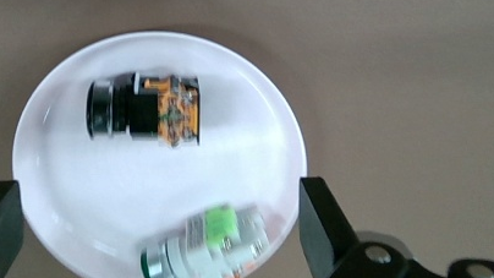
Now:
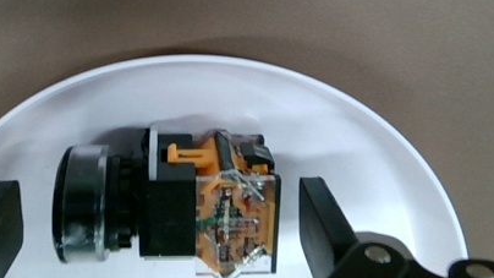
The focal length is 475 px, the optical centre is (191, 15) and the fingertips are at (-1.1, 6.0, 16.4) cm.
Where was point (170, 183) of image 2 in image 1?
[144, 96]
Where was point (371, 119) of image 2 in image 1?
[254, 71]
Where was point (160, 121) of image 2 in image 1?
[142, 70]
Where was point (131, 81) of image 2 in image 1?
[126, 46]
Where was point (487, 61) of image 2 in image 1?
[319, 39]
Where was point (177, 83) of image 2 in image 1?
[151, 48]
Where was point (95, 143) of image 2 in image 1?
[107, 80]
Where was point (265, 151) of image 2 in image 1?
[196, 83]
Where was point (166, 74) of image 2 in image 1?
[145, 42]
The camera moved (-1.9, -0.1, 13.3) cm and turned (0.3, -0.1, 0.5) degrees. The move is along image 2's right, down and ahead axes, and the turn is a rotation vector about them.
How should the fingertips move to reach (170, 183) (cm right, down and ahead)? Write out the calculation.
In image 1: (144, 96)
Lens distortion: small
Without the rotation = (144, 96) rotated by (-0.3, 0.1, -0.5) degrees = (146, 99)
Disparity in y = 99 - 183 = -84 px
Pixels from centre = 99 - 15 = 84 px
Depth = (focal length × move down - pixels from centre × move ahead) / disparity = (475 × (-0.1) - 84 × 13.3) / (-84) = (-47.5 - 1117.2) / (-84) = -1164.7 / (-84) = 13.9 cm
Right of the camera = (x - centre x) × depth / focal length = (170 - 191) × 13.9 / 475 = -0.6 cm
Down from the camera = (y - centre y) × depth / focal length = (183 - 15) × 13.9 / 475 = 4.9 cm
Offset = (right, down, depth) - fingertips = (-0.6, 4.9, 13.9) - (-1.1, 6.0, 16.4) = (0.5, -1.1, -2.5) cm
Would the fingertips close on that exact spot? maybe
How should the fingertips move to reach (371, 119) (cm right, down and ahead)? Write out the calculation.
In image 1: (254, 71)
Lens distortion: small
Without the rotation = (254, 71) rotated by (-0.3, 0.1, -0.5) degrees = (255, 73)
Disparity in x = 255 - 371 = -116 px
Pixels from centre = 255 - 191 = 64 px
Depth = (focal length × move right - pixels from centre × move ahead) / disparity = (475 × (-1.9) - 64 × 13.3) / (-116) = (-902.5 - 851.2) / (-116) = -1753.7 / (-116) = 15.1 cm
Right of the camera = (x - centre x) × depth / focal length = (371 - 191) × 15.1 / 475 = 5.7 cm
Down from the camera = (y - centre y) × depth / focal length = (119 - 15) × 15.1 / 475 = 3.3 cm
Offset = (right, down, depth) - fingertips = (5.7, 3.3, 15.1) - (-1.1, 6.0, 16.4) = (6.8, -2.7, -1.3) cm
Would the fingertips close on that exact spot? no
